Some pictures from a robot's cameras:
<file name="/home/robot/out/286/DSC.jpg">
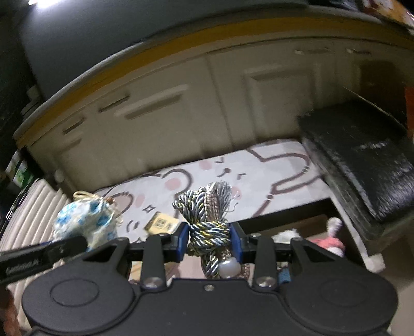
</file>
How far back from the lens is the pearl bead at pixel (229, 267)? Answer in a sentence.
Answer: It's 4.6 inches away.
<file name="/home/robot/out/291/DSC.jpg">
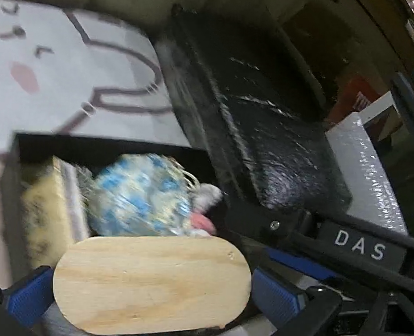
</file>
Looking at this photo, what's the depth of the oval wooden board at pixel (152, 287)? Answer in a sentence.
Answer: The depth is 4.9 inches.
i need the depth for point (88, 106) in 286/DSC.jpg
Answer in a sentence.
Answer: I'd estimate 17.3 inches.
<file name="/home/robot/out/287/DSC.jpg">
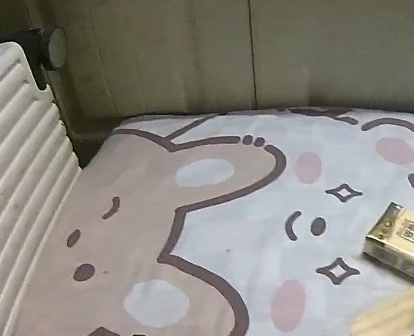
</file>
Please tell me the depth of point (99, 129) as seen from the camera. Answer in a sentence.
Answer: I'd say 25.9 inches.
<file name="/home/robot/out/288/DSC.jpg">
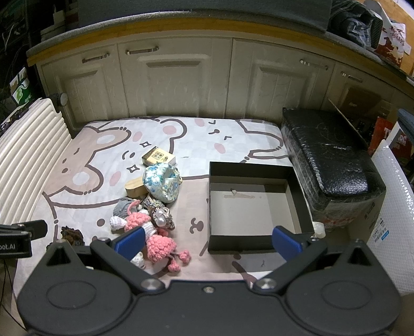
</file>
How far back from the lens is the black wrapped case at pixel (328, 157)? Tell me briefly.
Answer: Around 17.8 inches.
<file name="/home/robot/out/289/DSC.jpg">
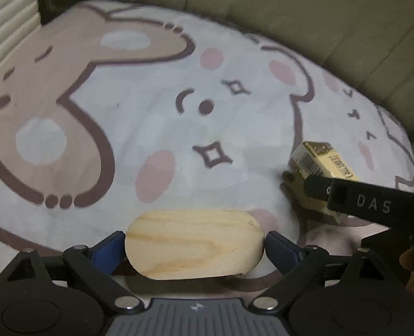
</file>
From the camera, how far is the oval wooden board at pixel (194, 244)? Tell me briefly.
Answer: 5.0 inches or so.
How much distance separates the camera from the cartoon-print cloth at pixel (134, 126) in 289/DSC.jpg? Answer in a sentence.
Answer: The cartoon-print cloth at pixel (134, 126) in 289/DSC.jpg sits about 8.2 inches away.
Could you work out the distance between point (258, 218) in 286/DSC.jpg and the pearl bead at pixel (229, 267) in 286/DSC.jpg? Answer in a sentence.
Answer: The distance is about 7.6 inches.
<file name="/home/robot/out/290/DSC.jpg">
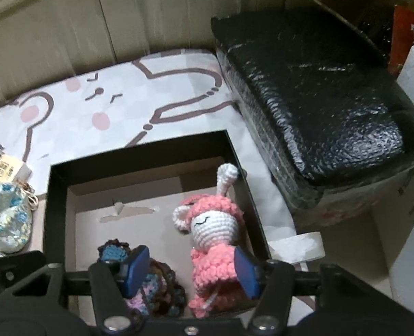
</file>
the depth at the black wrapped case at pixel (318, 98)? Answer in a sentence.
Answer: The camera is 11.2 inches from the black wrapped case at pixel (318, 98).
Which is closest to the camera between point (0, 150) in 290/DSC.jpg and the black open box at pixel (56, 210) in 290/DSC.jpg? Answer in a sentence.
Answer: The black open box at pixel (56, 210) in 290/DSC.jpg is the nearer one.
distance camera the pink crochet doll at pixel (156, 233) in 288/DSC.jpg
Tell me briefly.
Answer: Somewhere near 13.5 inches.
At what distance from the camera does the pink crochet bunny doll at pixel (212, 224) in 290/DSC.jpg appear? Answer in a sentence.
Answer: Its depth is about 8.8 inches.
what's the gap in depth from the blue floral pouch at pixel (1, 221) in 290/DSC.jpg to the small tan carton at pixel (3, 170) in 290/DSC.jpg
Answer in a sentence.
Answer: The gap is 2.6 inches.
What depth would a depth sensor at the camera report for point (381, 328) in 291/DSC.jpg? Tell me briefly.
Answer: Depth: 2.8 inches.
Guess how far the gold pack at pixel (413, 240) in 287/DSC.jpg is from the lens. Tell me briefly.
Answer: 13.8 inches or so.
